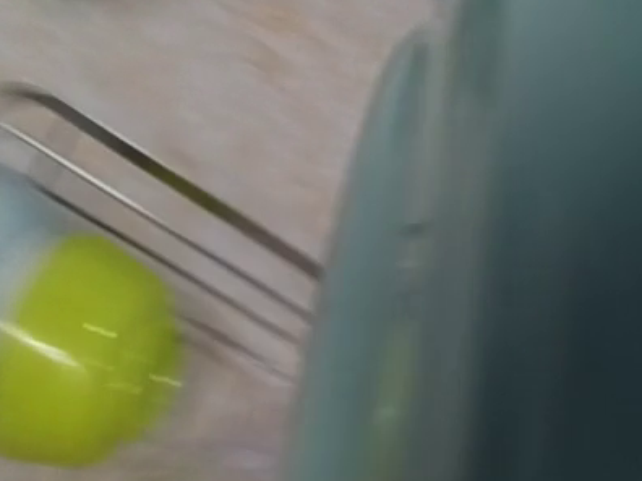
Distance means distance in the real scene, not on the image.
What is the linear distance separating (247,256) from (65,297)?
0.190 metres

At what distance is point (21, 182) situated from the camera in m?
0.358

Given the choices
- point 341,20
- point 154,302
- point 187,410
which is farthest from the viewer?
point 341,20

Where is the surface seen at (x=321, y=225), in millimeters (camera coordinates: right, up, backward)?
(1, 10, -546)

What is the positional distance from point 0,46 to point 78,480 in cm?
26.0

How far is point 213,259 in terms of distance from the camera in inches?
19.56

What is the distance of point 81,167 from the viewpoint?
1.558ft

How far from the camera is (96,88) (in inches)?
19.64

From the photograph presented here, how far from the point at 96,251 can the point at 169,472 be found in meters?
0.147

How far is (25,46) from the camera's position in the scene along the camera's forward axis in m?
0.484

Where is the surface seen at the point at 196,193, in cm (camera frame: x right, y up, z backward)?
(-5.8, 2.2, -38.3)

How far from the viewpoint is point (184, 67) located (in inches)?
21.11

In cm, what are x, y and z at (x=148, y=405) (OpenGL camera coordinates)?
(-7.8, -7.5, -36.7)

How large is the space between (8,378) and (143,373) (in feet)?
0.191

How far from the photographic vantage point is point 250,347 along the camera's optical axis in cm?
48.9

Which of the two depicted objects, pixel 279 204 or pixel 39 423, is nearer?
pixel 39 423

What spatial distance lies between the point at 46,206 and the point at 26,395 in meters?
0.089

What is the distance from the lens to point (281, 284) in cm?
51.4

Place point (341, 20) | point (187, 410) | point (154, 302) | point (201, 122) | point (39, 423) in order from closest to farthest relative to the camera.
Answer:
point (39, 423) → point (154, 302) → point (187, 410) → point (201, 122) → point (341, 20)

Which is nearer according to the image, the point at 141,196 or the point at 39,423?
the point at 39,423

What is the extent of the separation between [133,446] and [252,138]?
8.55 inches

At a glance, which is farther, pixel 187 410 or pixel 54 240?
pixel 187 410

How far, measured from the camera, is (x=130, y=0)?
535mm
